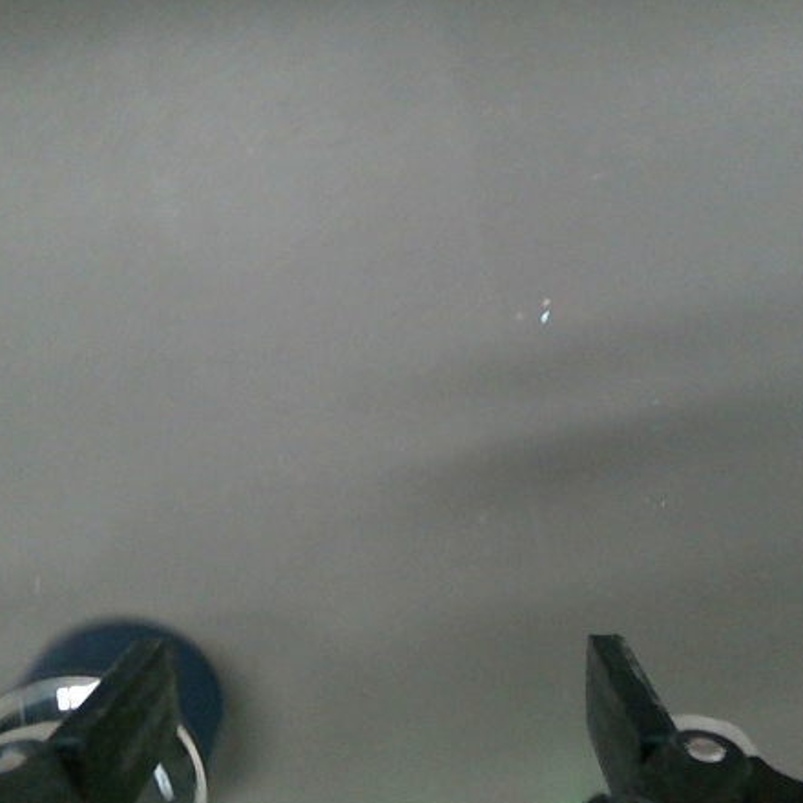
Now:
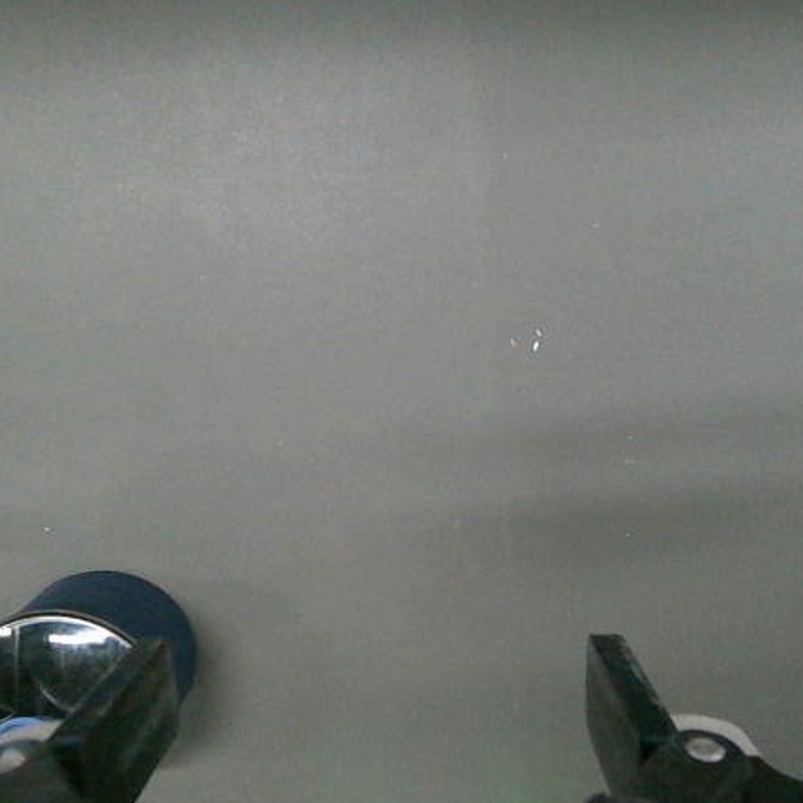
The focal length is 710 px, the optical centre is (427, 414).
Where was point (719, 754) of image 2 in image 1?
on the gripper
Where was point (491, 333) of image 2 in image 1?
[495, 308]
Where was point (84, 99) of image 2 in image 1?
[2, 101]
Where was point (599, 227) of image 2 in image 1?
[600, 177]
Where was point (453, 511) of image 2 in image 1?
[476, 505]
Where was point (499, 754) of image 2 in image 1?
[552, 747]
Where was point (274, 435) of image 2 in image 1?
[272, 450]
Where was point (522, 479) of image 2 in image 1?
[546, 461]
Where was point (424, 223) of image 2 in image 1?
[407, 197]
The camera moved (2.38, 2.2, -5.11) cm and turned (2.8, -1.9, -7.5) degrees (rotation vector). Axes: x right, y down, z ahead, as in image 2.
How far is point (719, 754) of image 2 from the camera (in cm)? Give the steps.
Match in image 1: it moves with the camera, so can't triangulate
Depth by eye ≈ 10.2 cm
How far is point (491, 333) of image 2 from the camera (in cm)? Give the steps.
Match in image 1: (495, 308)
Lens distortion: small
Without the rotation = (495, 308) rotated by (-2.8, 1.9, 7.5) degrees = (529, 354)
Shift in x = 529 - 491 = 38 px
Pixels from centre = 529 - 427 = 102 px
Depth = (focal length * move right - pixels from centre * move ahead) / shift = (710 * 2.38 - 102 * (-5.11)) / 38 = (1689.8 - (-521.22)) / 38 = 2211.02 / 38 = 58.2 cm
